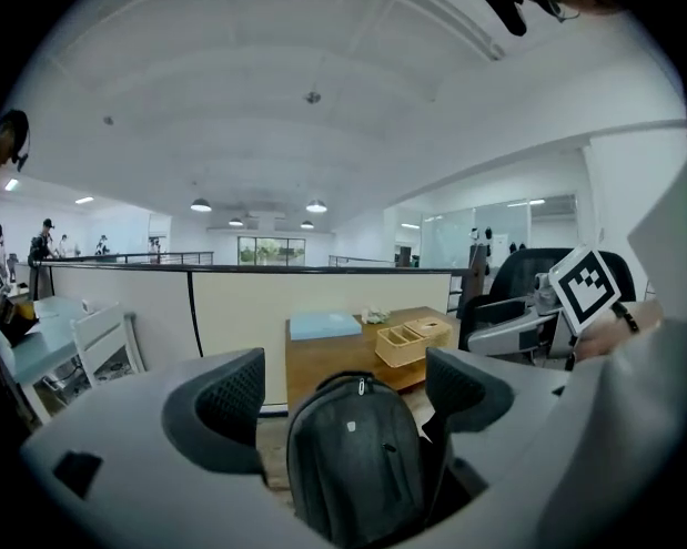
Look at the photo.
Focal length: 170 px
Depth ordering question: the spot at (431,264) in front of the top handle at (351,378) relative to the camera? No.
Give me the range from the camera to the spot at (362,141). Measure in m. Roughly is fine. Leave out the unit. 2.98
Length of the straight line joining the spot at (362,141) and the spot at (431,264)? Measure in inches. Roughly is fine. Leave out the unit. 140
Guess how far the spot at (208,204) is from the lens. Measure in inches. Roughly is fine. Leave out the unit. 128
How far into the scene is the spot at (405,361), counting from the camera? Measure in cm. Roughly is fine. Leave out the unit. 52
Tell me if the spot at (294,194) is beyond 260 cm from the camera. Yes.
